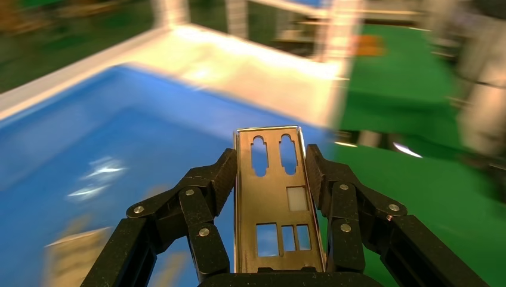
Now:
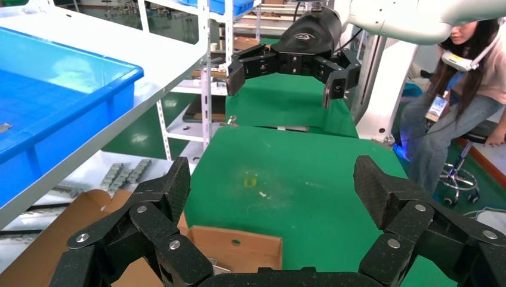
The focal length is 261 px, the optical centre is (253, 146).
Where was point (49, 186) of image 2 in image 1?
out of view
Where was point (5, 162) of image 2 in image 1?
out of view
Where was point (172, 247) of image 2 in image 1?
on the gripper
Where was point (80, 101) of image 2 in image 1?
hidden
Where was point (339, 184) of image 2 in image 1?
[486, 234]
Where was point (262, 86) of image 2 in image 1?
[359, 88]
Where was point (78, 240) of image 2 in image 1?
on the gripper
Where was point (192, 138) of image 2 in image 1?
hidden
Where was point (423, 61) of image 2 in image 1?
out of view
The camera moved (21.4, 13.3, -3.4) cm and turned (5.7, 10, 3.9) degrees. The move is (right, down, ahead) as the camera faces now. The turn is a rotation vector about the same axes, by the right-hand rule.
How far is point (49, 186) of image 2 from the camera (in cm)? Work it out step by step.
Match in image 1: out of view, so can't triangulate
Depth by eye ~ 28.6 cm
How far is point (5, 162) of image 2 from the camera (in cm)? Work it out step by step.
Match in image 1: out of view, so can't triangulate
Depth by eye ~ 22.8 cm
